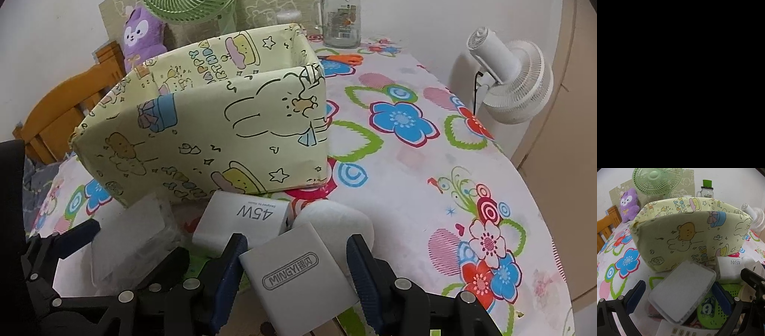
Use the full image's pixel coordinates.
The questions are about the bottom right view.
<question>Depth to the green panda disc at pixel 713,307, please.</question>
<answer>Approximately 87 mm.</answer>
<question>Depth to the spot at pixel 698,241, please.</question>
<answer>Approximately 106 mm.</answer>
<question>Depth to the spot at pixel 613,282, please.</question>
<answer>Approximately 127 mm.</answer>
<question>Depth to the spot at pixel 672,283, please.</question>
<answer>Approximately 93 mm.</answer>
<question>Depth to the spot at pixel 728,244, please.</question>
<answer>Approximately 124 mm.</answer>
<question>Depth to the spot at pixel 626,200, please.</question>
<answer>Approximately 314 mm.</answer>
